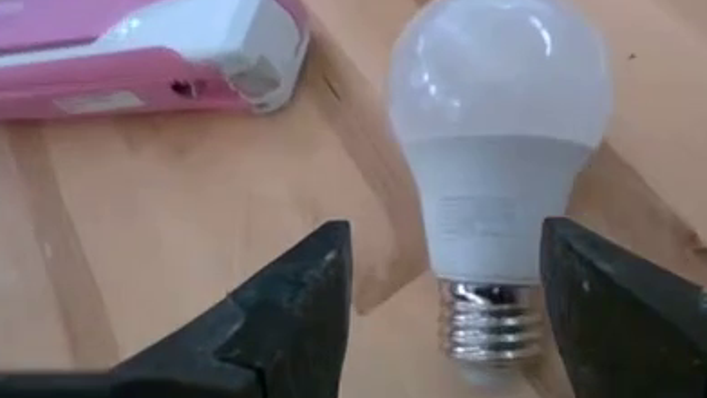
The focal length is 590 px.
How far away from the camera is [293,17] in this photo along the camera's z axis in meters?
0.197

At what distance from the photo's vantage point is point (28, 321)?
214 mm

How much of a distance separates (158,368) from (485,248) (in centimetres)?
8.9

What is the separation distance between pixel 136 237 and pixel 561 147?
0.147 metres

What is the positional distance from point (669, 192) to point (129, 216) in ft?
0.573

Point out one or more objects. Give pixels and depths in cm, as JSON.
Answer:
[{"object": "white lightbulb", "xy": [499, 113], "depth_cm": 12.9}, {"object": "pink stapler", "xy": [111, 24], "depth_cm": 20.5}]

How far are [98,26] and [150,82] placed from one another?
3.2cm

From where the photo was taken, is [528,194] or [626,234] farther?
[626,234]

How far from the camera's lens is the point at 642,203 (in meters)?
0.156

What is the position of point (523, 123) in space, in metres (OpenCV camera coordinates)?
(0.038, -0.017, 0.129)

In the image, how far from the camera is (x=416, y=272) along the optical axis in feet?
0.566

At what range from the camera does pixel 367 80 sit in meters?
0.200

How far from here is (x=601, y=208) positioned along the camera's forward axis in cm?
16.0

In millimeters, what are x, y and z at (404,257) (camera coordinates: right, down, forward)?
(15, 17, 175)

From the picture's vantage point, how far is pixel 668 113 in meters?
0.162

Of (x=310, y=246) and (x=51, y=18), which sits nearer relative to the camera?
(x=310, y=246)

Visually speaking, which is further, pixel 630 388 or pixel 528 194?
pixel 528 194

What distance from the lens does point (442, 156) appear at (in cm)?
13.6
